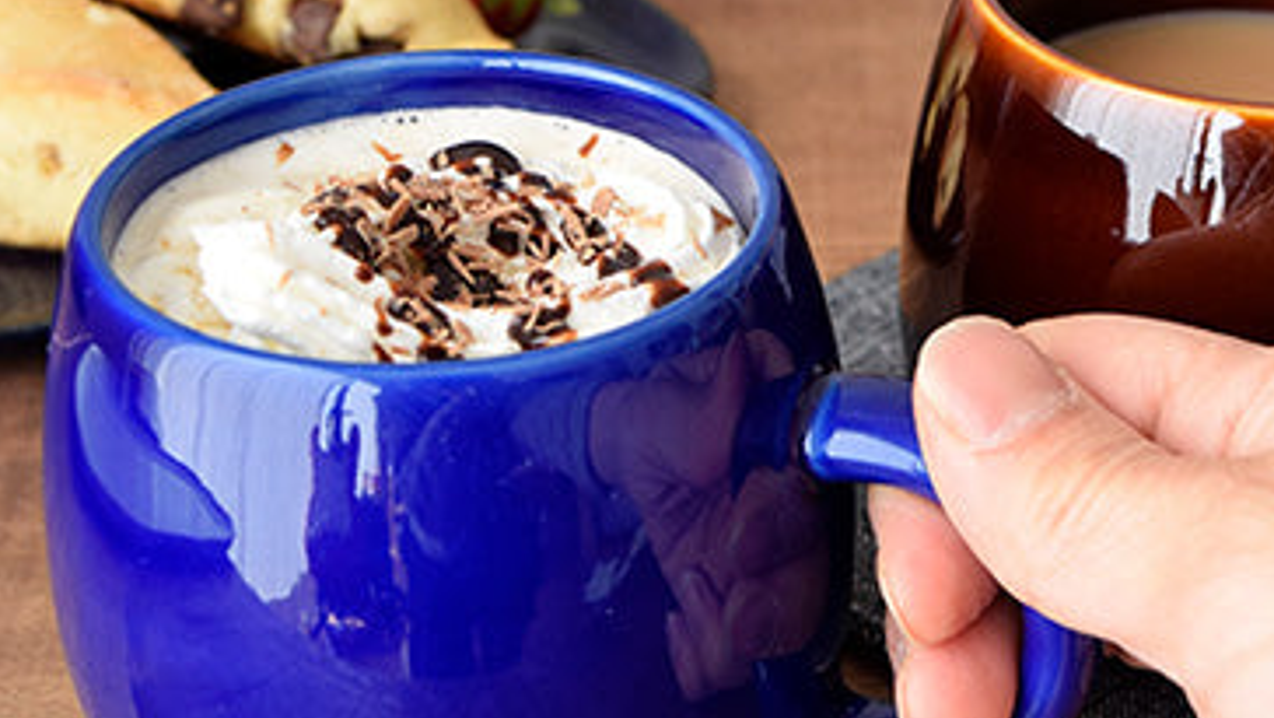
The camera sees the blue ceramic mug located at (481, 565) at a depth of 40.2 centimetres.
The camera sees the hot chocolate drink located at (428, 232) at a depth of 43.6 centimetres.
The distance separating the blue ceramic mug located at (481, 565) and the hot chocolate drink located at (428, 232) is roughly 5.2 centimetres.
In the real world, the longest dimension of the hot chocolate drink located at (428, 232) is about 7.6 centimetres.
